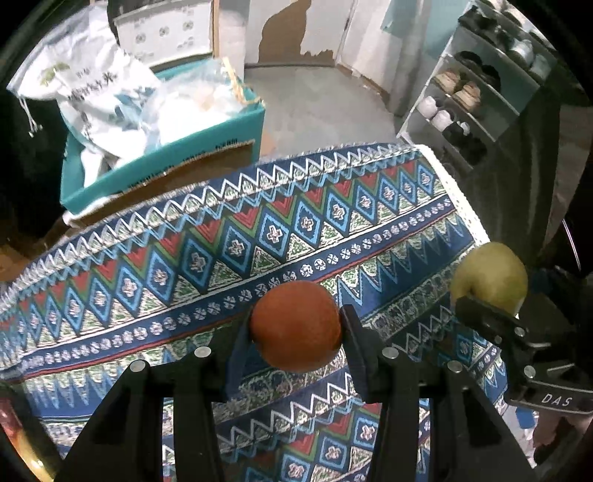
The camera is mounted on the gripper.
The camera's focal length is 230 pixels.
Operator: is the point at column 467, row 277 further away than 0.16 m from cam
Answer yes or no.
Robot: no
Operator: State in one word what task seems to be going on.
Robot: Grasping
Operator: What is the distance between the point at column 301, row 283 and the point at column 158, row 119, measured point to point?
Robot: 0.345 m
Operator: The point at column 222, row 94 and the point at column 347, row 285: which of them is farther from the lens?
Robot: the point at column 222, row 94
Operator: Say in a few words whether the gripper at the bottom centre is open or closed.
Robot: Closed around a round object
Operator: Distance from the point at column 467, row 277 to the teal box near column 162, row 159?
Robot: 0.359 m
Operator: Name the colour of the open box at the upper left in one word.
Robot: Teal
